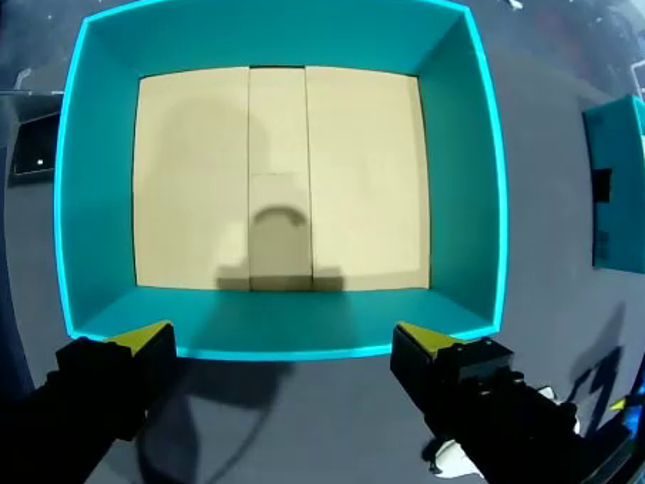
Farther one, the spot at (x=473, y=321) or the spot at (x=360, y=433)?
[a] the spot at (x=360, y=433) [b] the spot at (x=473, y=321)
a
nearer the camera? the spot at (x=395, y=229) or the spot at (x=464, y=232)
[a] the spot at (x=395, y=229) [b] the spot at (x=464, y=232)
b
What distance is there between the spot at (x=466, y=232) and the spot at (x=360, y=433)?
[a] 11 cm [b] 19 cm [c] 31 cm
c
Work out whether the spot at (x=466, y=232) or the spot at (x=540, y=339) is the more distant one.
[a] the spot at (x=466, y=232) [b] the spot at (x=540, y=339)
b
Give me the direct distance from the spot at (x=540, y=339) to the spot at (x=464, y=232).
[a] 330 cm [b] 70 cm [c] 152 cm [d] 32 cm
d
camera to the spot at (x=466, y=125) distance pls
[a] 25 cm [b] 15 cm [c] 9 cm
a
